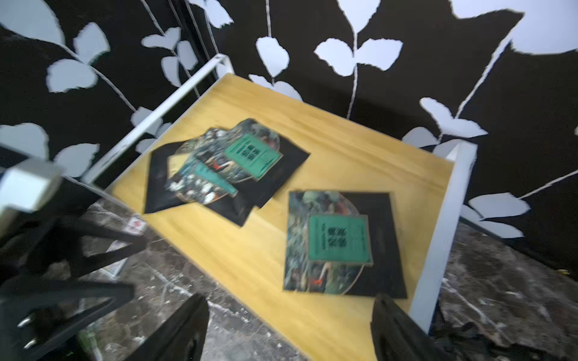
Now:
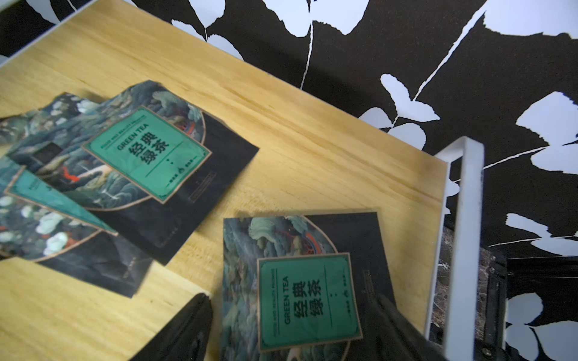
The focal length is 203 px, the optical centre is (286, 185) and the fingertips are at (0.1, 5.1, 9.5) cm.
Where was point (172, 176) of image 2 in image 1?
[263, 166]
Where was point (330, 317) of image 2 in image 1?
[351, 249]
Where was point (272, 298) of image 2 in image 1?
[315, 234]
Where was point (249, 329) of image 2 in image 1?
[302, 249]
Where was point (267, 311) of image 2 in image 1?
[312, 240]
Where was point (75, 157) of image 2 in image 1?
[218, 157]
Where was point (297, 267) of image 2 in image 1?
[331, 219]
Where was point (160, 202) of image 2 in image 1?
[256, 180]
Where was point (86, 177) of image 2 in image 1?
[223, 166]
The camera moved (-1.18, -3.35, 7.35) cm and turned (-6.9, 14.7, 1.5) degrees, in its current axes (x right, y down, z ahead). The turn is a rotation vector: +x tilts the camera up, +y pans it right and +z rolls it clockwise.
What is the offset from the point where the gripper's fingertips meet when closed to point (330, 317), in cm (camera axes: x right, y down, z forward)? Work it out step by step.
Match in image 1: (351, 249)
Lens distortion: small
With the camera's turn undone = (351, 249) rotated by (6.9, -14.7, -1.5) degrees = (297, 220)
Shift in y = 220 - 317 = -97 px
Pixels from centre = 220 - 185 = 35 px
Depth = (focal length · move down - pixels from centre · move ahead) / shift = (203 · (-3.35) - 35 · 7.35) / (-97) = (-680.05 - 257.25) / (-97) = -937.3 / (-97) = 9.7 cm
Right of the camera ≈ 2.1 cm
Down from the camera ≈ 5.9 cm
From the fingertips = (right, down, depth) - fingertips = (2.1, 5.9, 9.7) - (0.1, 5.1, 9.5) = (2.0, 0.8, 0.2) cm
Between the fingers? maybe
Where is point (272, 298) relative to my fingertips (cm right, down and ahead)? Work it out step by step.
Match in image 1: (315, 234)
Lens distortion: small
With the camera's turn undone = (315, 234) rotated by (6.9, -14.7, -1.5) degrees = (263, 208)
Shift in y = 208 - 298 = -90 px
Pixels from centre = 208 - 185 = 23 px
Depth = (focal length · move down - pixels from centre · move ahead) / shift = (203 · (-3.35) - 23 · 7.35) / (-90) = (-680.05 - 169.05) / (-90) = -849.1 / (-90) = 9.4 cm
Right of the camera ≈ -0.6 cm
Down from the camera ≈ 4.9 cm
From the fingertips = (right, down, depth) - fingertips = (-0.6, 4.9, 9.4) - (0.1, 5.1, 9.5) = (-0.7, -0.2, -0.1) cm
Between the fingers? yes
